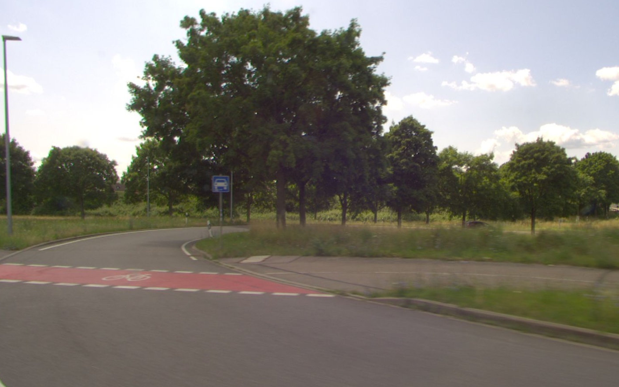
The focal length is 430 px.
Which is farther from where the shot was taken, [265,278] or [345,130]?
[345,130]

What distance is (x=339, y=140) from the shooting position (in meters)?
24.8

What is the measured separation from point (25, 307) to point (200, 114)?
58.8 feet

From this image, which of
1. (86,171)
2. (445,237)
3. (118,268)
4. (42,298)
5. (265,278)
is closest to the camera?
(42,298)

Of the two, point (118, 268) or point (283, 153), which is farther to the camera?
point (283, 153)

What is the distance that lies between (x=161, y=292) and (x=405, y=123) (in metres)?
46.0

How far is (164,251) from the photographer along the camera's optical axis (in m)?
18.2

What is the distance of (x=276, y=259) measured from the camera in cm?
1480

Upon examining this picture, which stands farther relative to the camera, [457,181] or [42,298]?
[457,181]

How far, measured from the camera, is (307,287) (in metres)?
9.58

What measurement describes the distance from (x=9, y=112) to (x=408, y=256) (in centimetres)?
1865

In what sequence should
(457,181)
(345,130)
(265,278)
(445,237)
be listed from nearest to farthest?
(265,278) → (445,237) → (345,130) → (457,181)

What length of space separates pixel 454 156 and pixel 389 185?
1379 cm

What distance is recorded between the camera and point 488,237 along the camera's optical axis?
13272 millimetres

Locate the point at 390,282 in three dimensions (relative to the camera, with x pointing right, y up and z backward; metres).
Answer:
(1.57, -1.65, -8.13)

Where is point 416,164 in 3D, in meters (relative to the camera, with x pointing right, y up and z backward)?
(12.37, 3.18, -48.83)

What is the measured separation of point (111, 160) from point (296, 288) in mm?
64438

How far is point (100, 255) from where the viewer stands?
16.1 m

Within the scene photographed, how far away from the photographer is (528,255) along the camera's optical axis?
37.4ft

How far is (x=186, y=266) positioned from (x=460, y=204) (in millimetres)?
45751

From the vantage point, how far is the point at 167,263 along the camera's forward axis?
1438 cm

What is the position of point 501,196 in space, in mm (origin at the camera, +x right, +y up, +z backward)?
(24275, -350, -52609)

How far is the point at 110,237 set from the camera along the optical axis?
25.0 m
